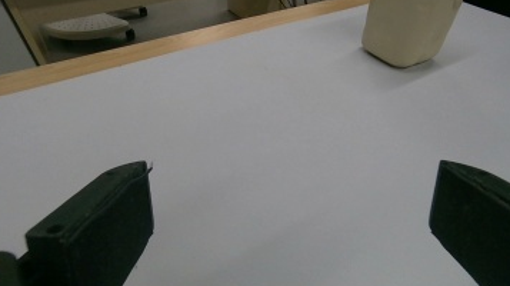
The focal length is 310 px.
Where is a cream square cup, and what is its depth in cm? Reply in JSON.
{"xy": [409, 20], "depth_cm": 34.1}
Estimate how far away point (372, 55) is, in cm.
40.9
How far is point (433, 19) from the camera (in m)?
0.339
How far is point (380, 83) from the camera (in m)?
0.361
